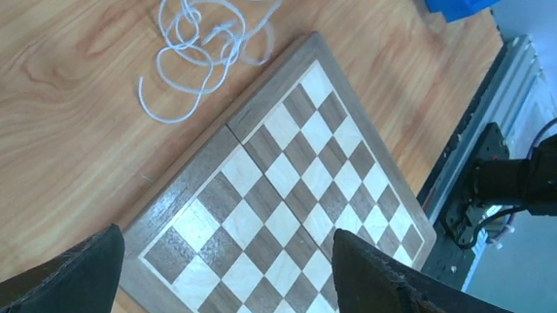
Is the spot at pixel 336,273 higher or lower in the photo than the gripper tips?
lower
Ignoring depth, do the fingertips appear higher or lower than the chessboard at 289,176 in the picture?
lower
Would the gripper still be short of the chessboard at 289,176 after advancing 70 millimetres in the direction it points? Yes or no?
yes
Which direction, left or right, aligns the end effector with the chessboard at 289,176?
right
